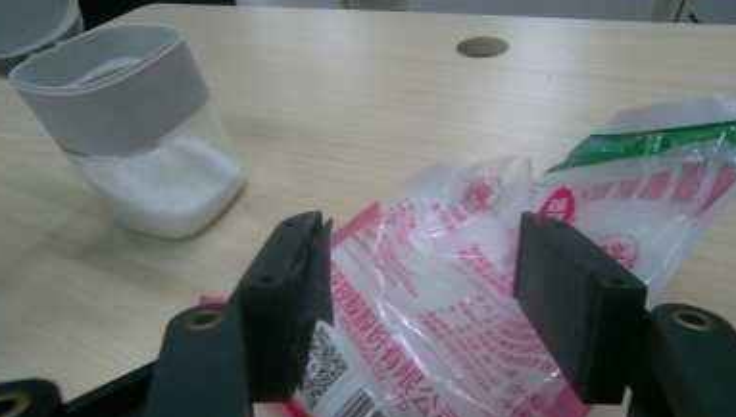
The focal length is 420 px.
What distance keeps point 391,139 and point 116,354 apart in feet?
0.706

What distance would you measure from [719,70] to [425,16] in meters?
0.289

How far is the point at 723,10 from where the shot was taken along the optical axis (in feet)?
4.549

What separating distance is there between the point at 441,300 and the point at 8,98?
0.543 metres

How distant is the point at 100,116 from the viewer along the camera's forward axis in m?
0.200

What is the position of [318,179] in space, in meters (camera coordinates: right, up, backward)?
(-0.034, 0.020, -0.289)

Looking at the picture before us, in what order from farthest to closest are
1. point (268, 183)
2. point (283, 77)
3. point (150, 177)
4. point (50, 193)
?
1. point (283, 77)
2. point (50, 193)
3. point (268, 183)
4. point (150, 177)

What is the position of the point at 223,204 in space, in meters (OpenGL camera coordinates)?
(-0.093, 0.002, -0.275)

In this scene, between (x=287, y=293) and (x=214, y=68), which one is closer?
(x=287, y=293)

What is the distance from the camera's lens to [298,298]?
7.9cm

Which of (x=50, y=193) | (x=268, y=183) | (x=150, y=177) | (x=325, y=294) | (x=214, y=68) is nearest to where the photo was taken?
(x=325, y=294)

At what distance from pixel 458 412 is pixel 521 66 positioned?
1.077 feet

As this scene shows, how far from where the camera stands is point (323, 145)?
31.9cm

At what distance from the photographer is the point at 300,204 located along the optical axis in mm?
272

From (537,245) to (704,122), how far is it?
11.7cm

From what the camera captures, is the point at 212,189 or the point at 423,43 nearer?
the point at 212,189

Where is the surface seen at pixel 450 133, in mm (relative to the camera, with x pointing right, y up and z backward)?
(61, 55, -307)

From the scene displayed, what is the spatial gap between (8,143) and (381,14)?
403 mm

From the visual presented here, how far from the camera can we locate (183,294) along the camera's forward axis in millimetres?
231

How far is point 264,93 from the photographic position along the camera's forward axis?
396 mm

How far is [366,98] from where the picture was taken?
362 millimetres

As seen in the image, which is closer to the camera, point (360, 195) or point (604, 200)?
point (604, 200)

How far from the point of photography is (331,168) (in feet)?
0.972
